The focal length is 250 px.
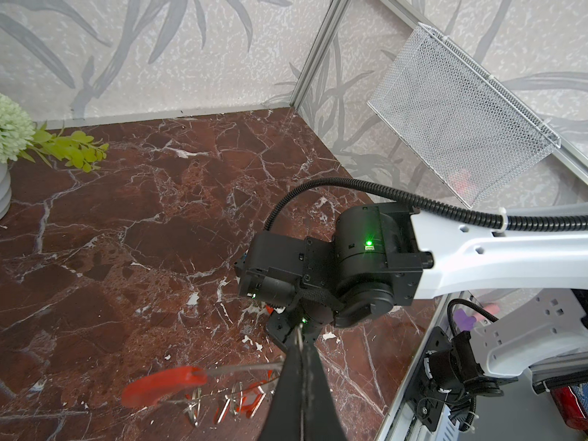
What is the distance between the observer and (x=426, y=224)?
20.0cm

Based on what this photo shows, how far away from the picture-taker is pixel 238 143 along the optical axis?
24.66 inches

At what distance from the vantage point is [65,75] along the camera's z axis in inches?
17.18

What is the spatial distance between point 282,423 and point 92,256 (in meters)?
0.42

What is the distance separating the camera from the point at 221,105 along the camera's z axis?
701mm

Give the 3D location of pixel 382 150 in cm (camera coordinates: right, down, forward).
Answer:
(27.3, -20.2, 75.0)

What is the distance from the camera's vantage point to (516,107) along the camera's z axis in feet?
1.61

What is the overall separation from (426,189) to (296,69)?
0.53 m

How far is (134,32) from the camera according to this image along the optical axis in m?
0.46

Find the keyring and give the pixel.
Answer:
[164, 386]

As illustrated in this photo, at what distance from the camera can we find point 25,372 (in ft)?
0.93

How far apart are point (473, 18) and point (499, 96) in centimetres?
17.1

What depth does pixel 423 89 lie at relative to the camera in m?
0.61

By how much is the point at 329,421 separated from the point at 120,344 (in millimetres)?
367

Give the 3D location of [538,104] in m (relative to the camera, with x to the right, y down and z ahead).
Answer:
(0.510, -0.225, 0.496)

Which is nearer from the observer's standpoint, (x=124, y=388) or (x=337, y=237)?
(x=337, y=237)

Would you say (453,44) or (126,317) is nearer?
(126,317)

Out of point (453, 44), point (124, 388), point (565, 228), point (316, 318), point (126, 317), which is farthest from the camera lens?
point (453, 44)
